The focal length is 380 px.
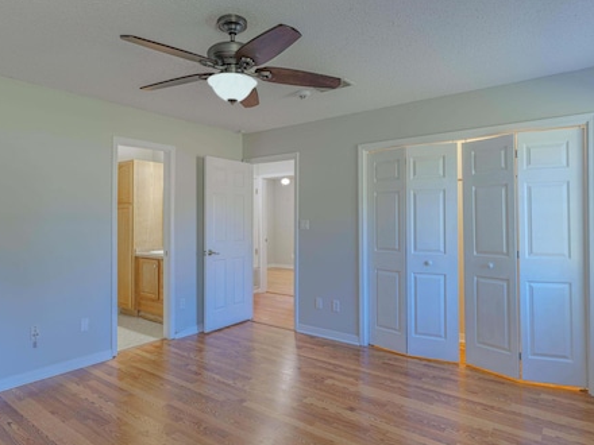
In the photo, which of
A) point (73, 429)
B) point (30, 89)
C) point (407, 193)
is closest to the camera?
point (73, 429)

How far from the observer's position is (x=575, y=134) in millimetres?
2987

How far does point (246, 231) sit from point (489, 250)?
9.20 feet

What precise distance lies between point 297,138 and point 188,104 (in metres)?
1.38

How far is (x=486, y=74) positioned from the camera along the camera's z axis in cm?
304

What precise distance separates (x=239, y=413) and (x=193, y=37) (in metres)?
2.45

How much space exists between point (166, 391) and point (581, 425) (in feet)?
9.31

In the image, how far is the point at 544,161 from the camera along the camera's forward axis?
309 centimetres

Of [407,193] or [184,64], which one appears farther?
[407,193]

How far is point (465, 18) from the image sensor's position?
7.05ft

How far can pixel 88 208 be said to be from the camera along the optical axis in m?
3.47

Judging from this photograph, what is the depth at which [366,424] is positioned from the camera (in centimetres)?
253

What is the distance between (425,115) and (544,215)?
1.33m

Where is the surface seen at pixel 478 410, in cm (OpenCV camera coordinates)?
(125, 130, 274)

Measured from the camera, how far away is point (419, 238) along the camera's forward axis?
373 centimetres

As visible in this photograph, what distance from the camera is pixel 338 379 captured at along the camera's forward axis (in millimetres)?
3230

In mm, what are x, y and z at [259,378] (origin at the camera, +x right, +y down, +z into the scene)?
(-316, 1297, 3222)

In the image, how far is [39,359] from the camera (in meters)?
3.16

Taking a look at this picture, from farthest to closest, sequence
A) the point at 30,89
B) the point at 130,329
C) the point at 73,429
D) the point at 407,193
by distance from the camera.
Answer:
the point at 130,329 > the point at 407,193 > the point at 30,89 > the point at 73,429

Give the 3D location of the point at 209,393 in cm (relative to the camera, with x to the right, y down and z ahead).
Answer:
(-67, 130, 293)

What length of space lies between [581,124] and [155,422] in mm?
3706

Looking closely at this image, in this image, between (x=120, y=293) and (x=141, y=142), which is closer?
(x=141, y=142)

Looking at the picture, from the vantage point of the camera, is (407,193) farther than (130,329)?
No
